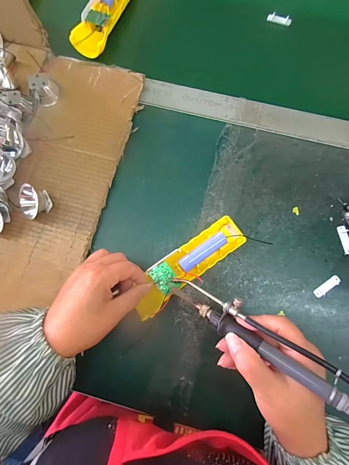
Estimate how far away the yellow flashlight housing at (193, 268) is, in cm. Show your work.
Endpoints: (136, 308), (238, 227)
Actual size ≈ 16.0 cm
Size in the image = √((238 − 136)² + (308 − 227)²) = 130 px
Focal length ≈ 260 px
Distance = focal length × actual size / size in the image = 260 × 16.0 / 130 = 32.0 cm
